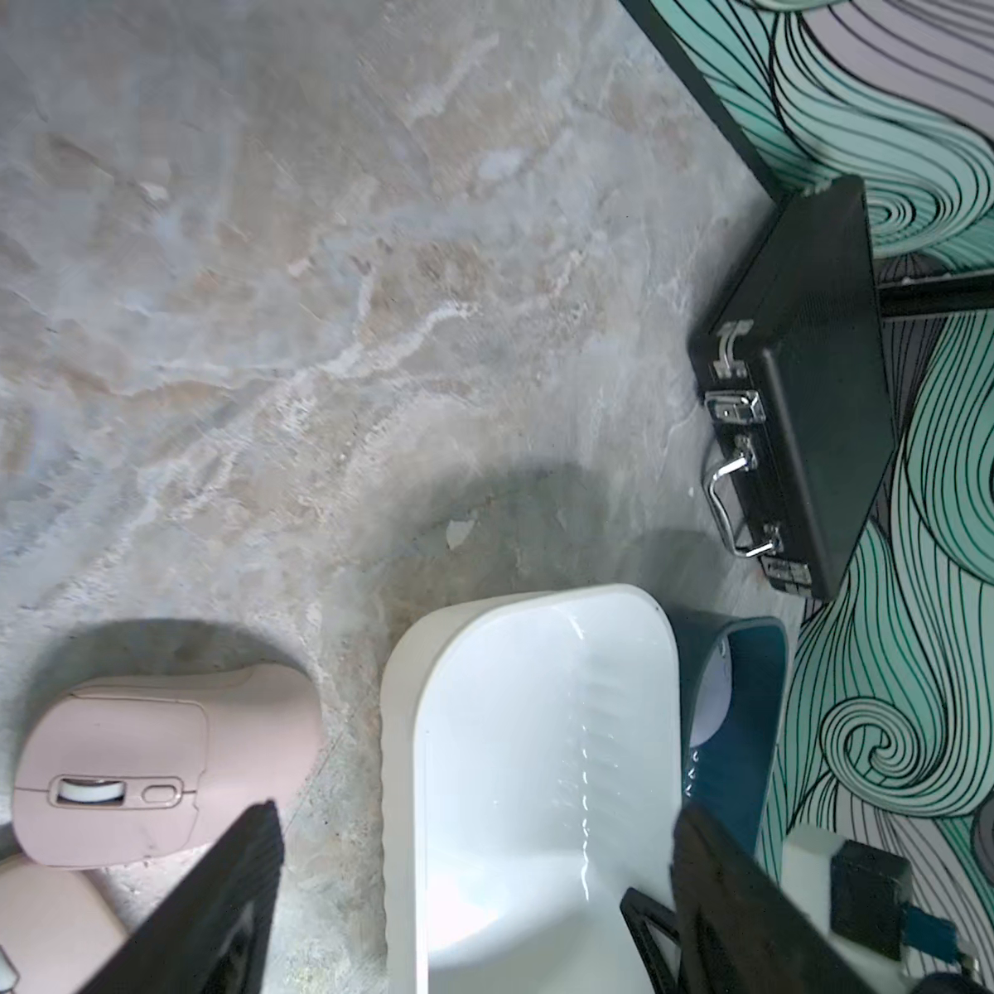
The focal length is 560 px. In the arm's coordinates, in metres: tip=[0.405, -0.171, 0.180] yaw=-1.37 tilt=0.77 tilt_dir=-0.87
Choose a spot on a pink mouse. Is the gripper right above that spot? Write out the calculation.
Pink mouse: at (150, 757)
Spot straight below the gripper: (202, 599)
Offset right in the image: about -0.026 m
Offset up in the image: about -0.040 m
Image right, in the arm's axes = (cos(yaw), sin(yaw)) = (cos(-1.37), sin(-1.37)) = (0.199, -0.980)
Image up, in the arm's axes = (-sin(yaw), cos(yaw)) = (0.980, 0.199)
Move = offset right * image right + offset up * image up = -0.026 * (0.199, -0.980) + (-0.040) * (0.980, 0.199) = (-0.044, 0.018) m
Target = tip + move = (0.405, -0.171) + (-0.044, 0.018) = (0.361, -0.153) m
Distance to move = sqrt((-0.044)^2 + 0.018^2) = 0.048 m
Lined up (within 0.02 m)? 0.048 >= 0.02, so no
